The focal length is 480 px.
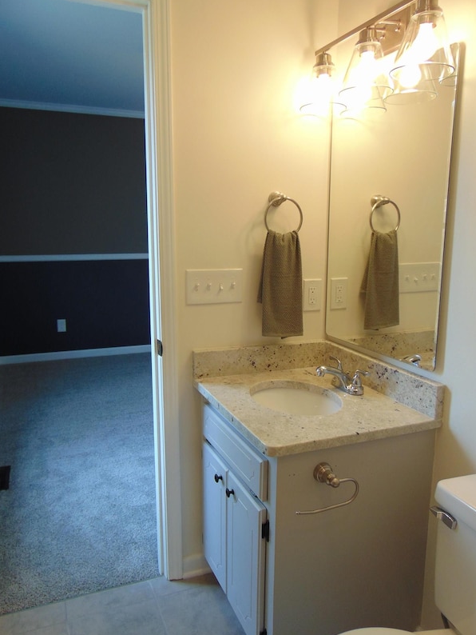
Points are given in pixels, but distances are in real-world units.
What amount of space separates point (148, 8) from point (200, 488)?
5.62 ft

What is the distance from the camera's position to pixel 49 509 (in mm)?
2378

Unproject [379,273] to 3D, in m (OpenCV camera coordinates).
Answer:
(0.50, -0.15, 1.70)

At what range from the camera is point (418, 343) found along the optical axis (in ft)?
4.94

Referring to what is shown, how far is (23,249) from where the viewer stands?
4.60 metres

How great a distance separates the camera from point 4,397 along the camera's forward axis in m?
3.83

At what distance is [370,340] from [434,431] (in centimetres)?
41

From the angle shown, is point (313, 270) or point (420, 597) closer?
point (420, 597)

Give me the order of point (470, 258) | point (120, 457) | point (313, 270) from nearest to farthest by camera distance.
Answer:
1. point (470, 258)
2. point (313, 270)
3. point (120, 457)

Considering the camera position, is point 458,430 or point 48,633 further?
point 48,633

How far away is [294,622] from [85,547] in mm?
1101

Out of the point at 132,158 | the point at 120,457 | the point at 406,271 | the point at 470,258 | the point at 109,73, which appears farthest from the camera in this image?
the point at 132,158

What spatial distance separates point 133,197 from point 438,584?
442cm

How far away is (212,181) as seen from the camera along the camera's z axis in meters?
1.73

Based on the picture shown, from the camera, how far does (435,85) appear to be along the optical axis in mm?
1372

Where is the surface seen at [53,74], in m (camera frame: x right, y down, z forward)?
(-1.40, -1.84, 3.67)

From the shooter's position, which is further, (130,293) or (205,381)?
(130,293)

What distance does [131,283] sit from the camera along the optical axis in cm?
506

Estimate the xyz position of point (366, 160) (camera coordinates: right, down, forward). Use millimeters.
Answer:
(456, -555, 1710)

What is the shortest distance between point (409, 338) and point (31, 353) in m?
4.18

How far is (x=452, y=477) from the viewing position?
142 centimetres

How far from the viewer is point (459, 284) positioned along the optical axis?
1.35 metres

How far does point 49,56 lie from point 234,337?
2670 mm
